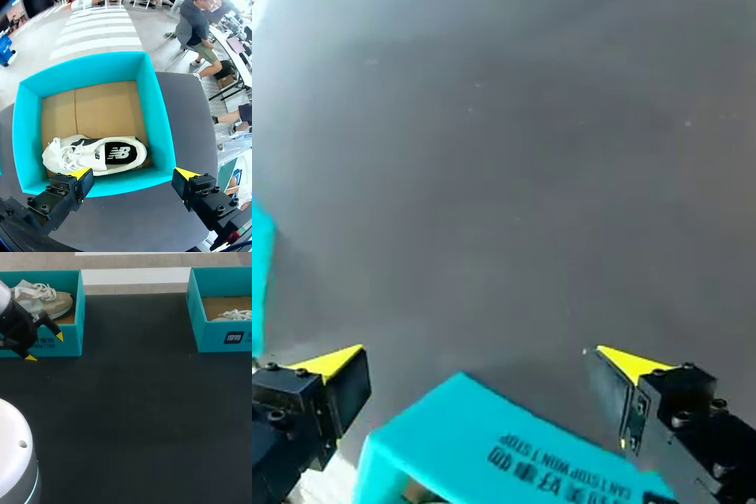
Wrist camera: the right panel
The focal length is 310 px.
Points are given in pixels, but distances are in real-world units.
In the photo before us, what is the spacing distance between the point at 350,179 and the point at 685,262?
1.286 feet

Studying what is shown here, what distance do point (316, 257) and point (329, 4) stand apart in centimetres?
49.9

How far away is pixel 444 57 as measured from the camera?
308mm

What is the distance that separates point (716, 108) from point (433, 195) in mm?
298

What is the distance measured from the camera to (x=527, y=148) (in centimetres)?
28.1

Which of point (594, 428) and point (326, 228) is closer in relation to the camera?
point (594, 428)

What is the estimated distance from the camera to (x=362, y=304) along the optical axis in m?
0.365

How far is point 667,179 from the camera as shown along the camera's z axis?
23.7 cm

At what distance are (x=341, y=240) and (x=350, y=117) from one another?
0.171m

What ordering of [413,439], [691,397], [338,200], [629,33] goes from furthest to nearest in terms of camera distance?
[338,200] > [629,33] > [413,439] > [691,397]

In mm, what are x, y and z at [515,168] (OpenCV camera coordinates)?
(12, -79, 286)

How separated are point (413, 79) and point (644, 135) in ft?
0.881

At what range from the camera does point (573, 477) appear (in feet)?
0.706

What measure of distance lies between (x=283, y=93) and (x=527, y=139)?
51.7 cm

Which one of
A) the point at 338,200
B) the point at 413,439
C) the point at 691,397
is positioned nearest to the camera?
the point at 691,397

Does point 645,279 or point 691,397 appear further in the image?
point 645,279

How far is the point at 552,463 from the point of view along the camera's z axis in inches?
9.00

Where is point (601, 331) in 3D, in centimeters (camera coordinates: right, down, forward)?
(8.8, 7.2, 26.5)

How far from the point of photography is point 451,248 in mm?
314

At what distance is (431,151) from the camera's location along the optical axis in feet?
1.042

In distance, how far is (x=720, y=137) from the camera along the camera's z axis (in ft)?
0.707

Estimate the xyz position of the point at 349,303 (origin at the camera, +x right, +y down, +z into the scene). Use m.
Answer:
(-0.204, 0.071, 0.375)

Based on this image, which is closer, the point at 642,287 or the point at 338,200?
the point at 642,287
